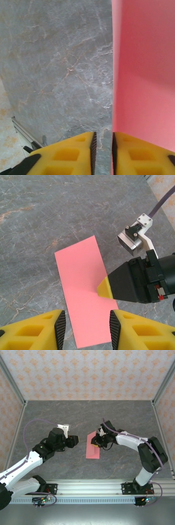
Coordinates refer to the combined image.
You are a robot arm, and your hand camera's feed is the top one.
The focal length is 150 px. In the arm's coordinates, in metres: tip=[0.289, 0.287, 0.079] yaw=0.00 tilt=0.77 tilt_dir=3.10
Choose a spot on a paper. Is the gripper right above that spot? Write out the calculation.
Paper: at (167, 67)
Where the gripper would land: (152, 100)
Gap right in the image ≈ 0.008 m
Gap up in the image ≈ 0.033 m
Image right, in the arm's axes = (cos(yaw), sin(yaw)) = (cos(0.00), sin(0.00)) = (1.000, 0.000)
Image up, in the arm's axes = (-sin(yaw), cos(yaw)) = (0.000, 1.000)
Move = gap right × image right + gap up × image up = 0.008 × (1.000, 0.000) + 0.033 × (0.000, 1.000) = (0.008, 0.033) m
Target = tip + move = (0.289, 0.287) + (0.008, 0.033) = (0.297, 0.320) m
Length of the move = √(0.008² + 0.033²) = 0.034 m
Lined up (within 0.02 m)? 0.034 ≥ 0.02, so no
